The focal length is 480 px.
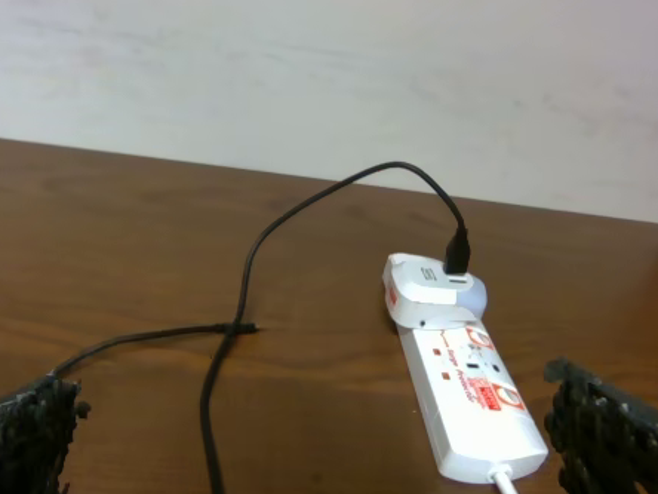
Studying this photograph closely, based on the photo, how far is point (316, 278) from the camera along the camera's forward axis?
16.60 inches

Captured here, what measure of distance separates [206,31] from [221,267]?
0.273 meters

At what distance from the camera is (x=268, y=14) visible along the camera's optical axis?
506 mm

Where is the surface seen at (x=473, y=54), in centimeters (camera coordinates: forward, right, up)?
(53.5, 15.8, 21.2)

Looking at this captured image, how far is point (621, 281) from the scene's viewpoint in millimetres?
502

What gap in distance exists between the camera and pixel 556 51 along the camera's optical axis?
536 mm

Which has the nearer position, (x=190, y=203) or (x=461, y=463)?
(x=461, y=463)

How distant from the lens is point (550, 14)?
51.8 cm

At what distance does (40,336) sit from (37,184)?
23.6cm

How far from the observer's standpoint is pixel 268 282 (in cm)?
40.4

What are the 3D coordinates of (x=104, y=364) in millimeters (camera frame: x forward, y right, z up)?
(302, -145, -76)

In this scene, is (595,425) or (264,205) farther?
(264,205)

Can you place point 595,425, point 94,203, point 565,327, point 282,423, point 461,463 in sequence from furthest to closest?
1. point 94,203
2. point 565,327
3. point 282,423
4. point 461,463
5. point 595,425

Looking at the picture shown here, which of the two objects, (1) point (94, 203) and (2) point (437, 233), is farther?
(2) point (437, 233)

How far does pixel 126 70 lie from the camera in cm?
52.8

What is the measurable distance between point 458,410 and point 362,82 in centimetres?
38.5

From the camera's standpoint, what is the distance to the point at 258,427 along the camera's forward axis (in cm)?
28.2

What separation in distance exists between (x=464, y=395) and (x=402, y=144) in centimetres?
36.0

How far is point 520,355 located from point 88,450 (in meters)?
0.305

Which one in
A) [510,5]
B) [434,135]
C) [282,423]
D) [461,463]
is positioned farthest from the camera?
[434,135]

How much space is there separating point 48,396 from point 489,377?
28.0 cm

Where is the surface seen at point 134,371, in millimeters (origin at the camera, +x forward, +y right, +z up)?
(300, -125, -80)

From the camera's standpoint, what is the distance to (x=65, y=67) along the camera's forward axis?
52.3cm
